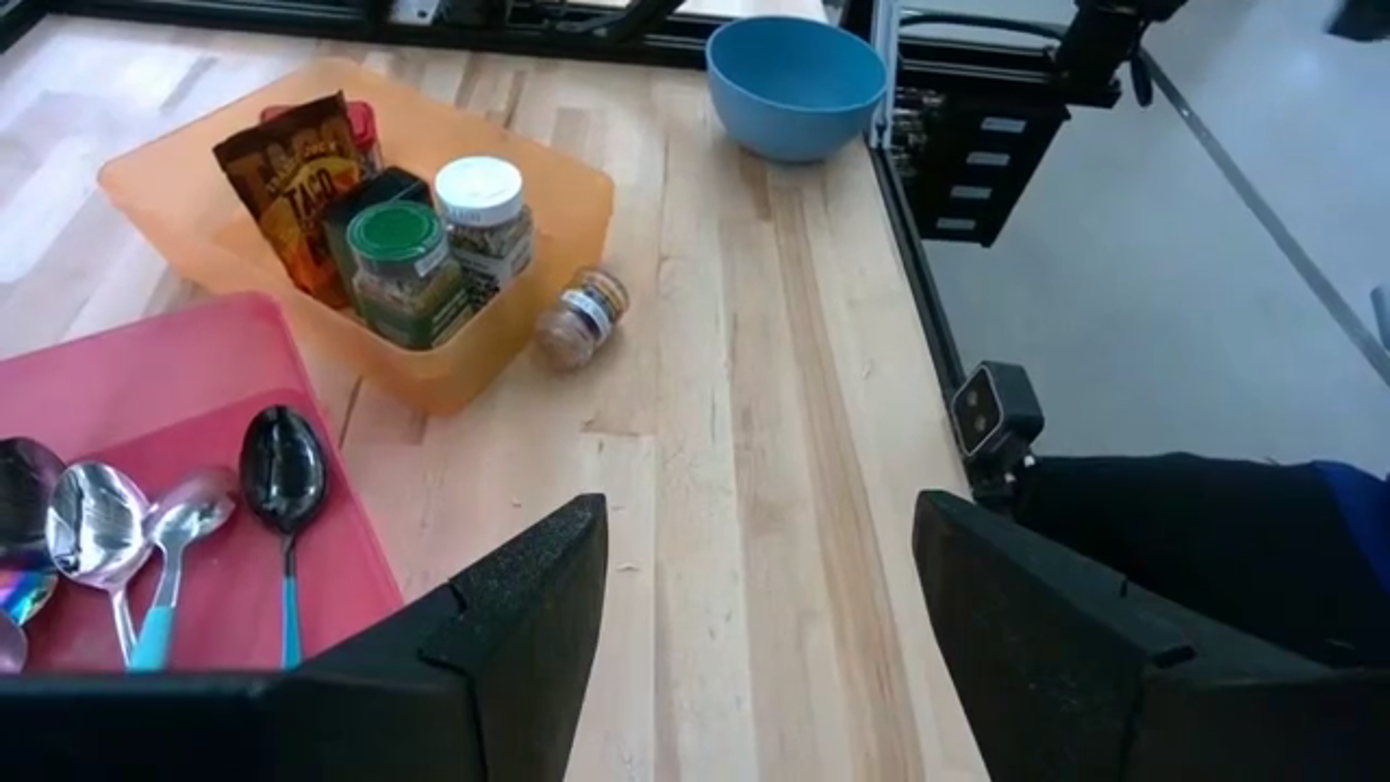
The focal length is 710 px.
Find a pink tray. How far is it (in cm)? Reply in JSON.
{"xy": [137, 398], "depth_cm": 36.8}
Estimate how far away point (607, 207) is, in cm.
45.9
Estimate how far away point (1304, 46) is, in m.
2.960
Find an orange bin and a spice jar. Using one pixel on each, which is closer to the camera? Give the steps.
Orange bin: pixel (166, 185), depth ≈ 45.1 cm
Spice jar: pixel (407, 281), depth ≈ 34.4 cm
Depths: 34.4 < 45.1
Answer: spice jar
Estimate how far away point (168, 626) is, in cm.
30.9
